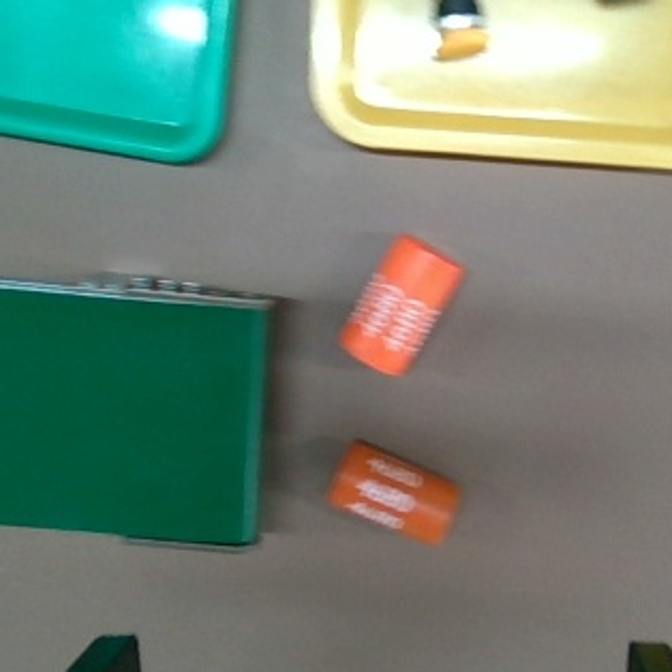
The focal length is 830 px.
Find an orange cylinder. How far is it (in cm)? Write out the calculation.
Position in the image: (382, 486)
Opposite edges: (339, 470), (452, 517)
Size in pixels = √((452 - 339)² + (517 - 470)²) = 122 px
True size ≈ 8.1 cm
Distance = focal length · true size / size in pixels = 830 · 8.1 / 122 = 55.1 cm
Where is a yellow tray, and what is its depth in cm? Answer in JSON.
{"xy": [647, 80], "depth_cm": 52.0}
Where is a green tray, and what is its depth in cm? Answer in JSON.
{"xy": [52, 41], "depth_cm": 50.6}
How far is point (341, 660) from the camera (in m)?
0.61
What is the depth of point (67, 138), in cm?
49.6
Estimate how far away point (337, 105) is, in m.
0.50
